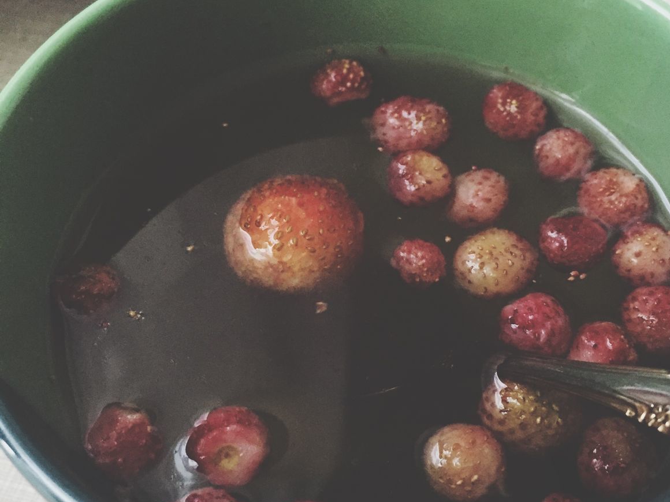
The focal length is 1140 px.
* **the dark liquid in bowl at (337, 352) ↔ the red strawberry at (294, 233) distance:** 1.8 centimeters
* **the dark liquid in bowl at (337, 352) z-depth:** 15.9 centimeters
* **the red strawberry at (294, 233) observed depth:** 16.1 centimeters
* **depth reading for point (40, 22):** 19.7 centimeters
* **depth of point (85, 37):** 14.4 centimeters
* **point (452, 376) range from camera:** 15.5 centimeters
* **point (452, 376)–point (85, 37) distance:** 6.6 centimeters
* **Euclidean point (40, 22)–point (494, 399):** 10.7 centimeters
